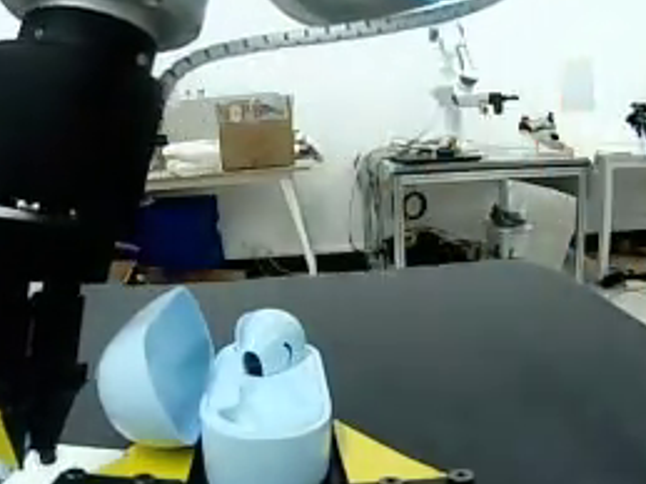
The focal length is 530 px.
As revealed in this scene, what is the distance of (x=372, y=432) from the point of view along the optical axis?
32.8cm

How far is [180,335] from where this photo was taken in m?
0.103

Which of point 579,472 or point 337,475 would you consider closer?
point 337,475

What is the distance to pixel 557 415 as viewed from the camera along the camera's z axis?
324 mm

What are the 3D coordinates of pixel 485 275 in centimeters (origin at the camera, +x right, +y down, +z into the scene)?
(20.1, 4.2, 63.2)

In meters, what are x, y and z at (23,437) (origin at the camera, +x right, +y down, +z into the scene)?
(-0.121, 0.082, 0.181)

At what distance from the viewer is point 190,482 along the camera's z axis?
0.089 metres

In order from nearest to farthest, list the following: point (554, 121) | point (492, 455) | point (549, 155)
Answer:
point (492, 455)
point (549, 155)
point (554, 121)

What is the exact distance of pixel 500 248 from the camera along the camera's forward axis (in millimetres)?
2860

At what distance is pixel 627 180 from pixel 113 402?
369.7 cm

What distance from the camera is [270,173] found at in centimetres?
236.4

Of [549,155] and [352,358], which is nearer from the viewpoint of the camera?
[352,358]

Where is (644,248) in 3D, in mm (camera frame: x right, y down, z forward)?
(2218, 55, 3136)

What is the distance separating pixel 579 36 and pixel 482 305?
3.046 metres

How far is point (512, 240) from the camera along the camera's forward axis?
2791mm

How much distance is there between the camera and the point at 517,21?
2837 mm

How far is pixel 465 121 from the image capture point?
2.781m

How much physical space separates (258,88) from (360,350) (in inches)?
107.03

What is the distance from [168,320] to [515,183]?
297.0 centimetres

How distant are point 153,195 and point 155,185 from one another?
0.345m

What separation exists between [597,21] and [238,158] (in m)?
2.431

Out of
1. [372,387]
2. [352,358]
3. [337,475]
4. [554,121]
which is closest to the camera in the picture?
[337,475]

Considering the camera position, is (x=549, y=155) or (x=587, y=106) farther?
(x=587, y=106)
